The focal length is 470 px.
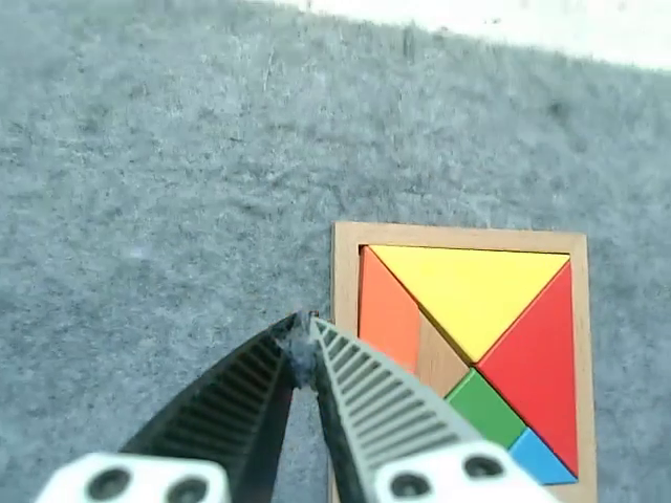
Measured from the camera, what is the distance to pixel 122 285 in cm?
18.4

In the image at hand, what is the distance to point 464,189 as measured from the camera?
0.22 metres

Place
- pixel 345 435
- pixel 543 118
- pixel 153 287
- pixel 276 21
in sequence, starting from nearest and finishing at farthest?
1. pixel 345 435
2. pixel 153 287
3. pixel 276 21
4. pixel 543 118

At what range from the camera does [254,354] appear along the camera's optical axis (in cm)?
11.2

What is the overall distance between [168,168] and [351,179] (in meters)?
0.08

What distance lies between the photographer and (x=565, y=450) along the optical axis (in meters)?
0.21

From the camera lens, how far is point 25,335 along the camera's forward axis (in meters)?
0.17

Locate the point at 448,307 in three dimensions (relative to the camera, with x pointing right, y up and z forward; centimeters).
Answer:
(4.8, -2.3, 20.2)

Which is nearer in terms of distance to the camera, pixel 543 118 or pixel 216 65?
pixel 216 65

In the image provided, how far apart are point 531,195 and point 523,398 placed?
0.306ft

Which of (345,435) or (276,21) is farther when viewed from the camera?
(276,21)

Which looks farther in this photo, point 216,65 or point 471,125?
point 471,125

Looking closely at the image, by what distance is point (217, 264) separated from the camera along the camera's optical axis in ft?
0.63

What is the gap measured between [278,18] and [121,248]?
0.390 feet

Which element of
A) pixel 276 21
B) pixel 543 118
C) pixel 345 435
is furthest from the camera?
pixel 543 118

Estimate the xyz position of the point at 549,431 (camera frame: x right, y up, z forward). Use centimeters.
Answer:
(9.2, -7.7, 20.5)

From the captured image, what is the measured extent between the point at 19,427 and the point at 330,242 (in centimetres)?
13.5

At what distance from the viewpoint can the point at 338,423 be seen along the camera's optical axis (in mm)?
95

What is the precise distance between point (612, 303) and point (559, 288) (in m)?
0.04

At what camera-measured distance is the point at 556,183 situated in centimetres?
22.9

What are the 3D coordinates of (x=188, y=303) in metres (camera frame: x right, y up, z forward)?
(-0.059, -0.020, 0.189)

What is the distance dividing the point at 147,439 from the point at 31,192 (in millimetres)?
140

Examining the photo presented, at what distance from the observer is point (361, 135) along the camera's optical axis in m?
0.21
